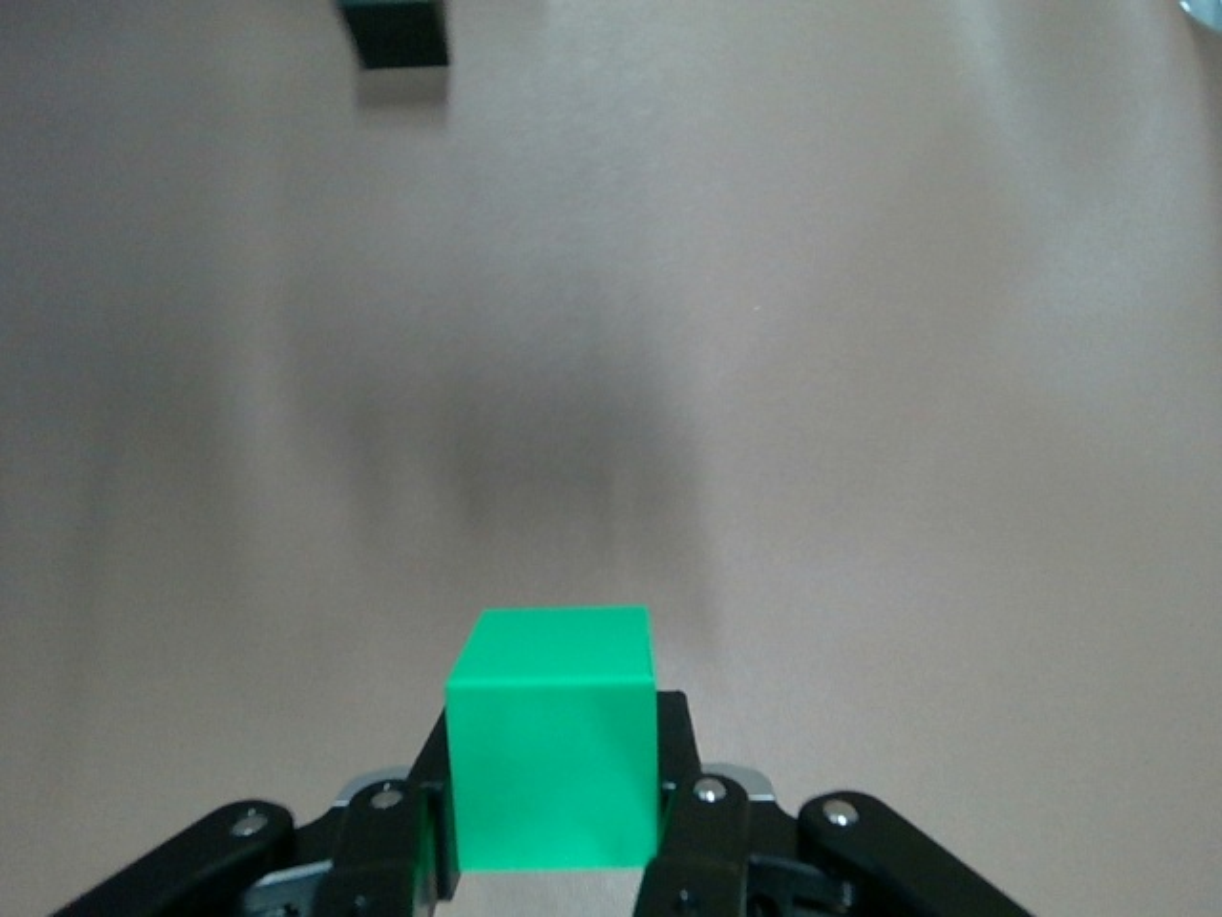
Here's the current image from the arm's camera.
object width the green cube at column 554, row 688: 3.5 centimetres.
